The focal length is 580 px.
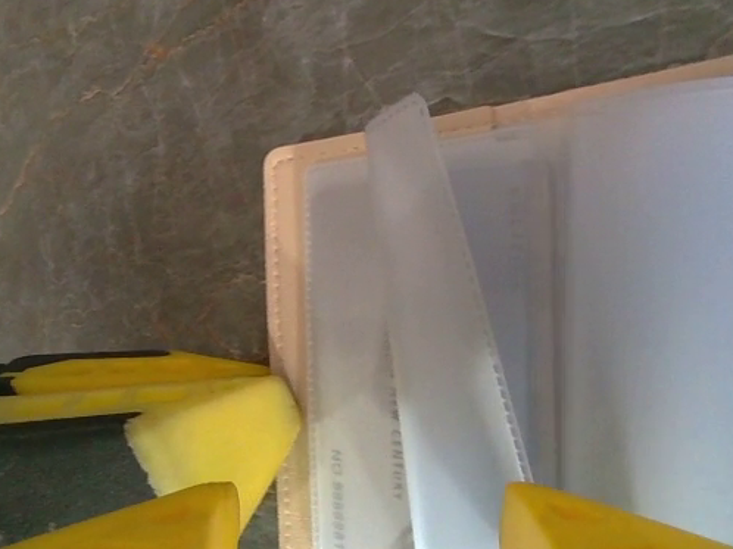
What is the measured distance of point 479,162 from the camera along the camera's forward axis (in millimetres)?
106

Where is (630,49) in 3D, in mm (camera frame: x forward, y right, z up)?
(98, 45, 38)

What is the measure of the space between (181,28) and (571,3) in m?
0.12

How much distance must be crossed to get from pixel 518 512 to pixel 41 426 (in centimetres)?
8.3

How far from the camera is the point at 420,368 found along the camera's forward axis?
0.350 feet

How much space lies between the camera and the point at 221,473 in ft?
0.37

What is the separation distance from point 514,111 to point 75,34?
0.19m

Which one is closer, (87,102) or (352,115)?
(352,115)

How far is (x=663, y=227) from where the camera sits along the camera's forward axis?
8.6 cm

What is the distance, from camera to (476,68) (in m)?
0.12

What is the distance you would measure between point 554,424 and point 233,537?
5.6 cm

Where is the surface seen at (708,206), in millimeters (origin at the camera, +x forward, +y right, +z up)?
(82, 49, 10)

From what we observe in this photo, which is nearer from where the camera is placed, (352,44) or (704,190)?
(704,190)

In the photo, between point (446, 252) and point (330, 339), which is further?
point (330, 339)

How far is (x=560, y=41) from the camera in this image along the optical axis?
0.11 metres

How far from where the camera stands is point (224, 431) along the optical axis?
11.6 cm

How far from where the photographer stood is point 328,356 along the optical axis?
12.8 cm
